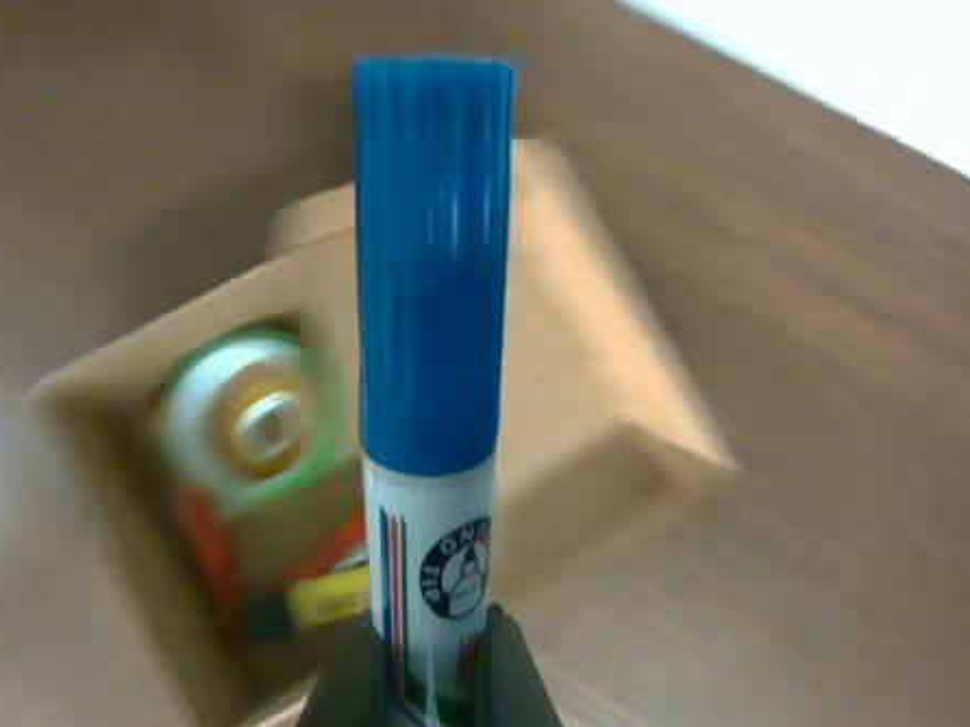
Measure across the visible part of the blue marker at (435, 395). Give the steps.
Real size ≈ 1.4 cm
Endpoints: (362, 395), (499, 395)
Size in pixels = 499 − 362 = 137 px
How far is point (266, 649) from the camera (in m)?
0.407
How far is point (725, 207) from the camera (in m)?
0.444
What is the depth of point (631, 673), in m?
0.405
